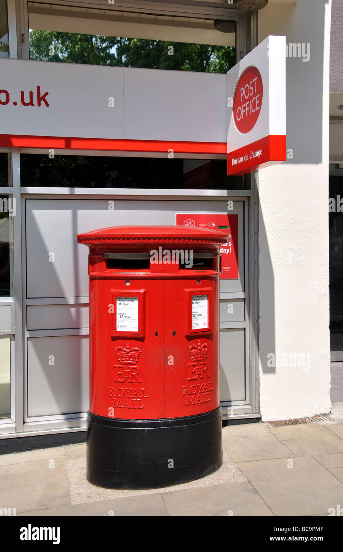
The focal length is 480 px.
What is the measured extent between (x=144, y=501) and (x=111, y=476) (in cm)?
35

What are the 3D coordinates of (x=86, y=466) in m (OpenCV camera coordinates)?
(-0.73, 1.63, 4.14)

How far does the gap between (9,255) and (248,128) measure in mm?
2562

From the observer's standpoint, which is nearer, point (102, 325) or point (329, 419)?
point (102, 325)

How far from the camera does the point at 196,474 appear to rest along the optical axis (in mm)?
3857

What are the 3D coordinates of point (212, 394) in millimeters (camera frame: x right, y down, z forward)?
(341, 978, 3990)

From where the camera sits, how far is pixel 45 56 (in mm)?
4734

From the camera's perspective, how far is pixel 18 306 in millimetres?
4613

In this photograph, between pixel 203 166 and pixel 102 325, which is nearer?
pixel 102 325

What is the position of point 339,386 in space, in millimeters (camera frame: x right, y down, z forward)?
(2201, 1454, 6336)

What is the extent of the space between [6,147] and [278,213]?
282cm

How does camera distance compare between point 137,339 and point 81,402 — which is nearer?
point 137,339

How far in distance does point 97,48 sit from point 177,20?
927 mm

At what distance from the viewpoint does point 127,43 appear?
5008 mm

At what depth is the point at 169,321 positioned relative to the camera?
12.3 ft

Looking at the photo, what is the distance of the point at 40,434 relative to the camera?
15.3 ft

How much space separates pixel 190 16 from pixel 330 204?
4152 millimetres

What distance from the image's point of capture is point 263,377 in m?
5.18

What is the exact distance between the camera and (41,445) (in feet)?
15.4

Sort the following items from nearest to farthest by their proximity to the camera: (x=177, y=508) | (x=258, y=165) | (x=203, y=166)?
(x=177, y=508) → (x=258, y=165) → (x=203, y=166)

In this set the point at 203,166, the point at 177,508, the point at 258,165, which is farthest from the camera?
the point at 203,166

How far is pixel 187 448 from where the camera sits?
379cm

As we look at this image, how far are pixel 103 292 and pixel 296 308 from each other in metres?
2.40
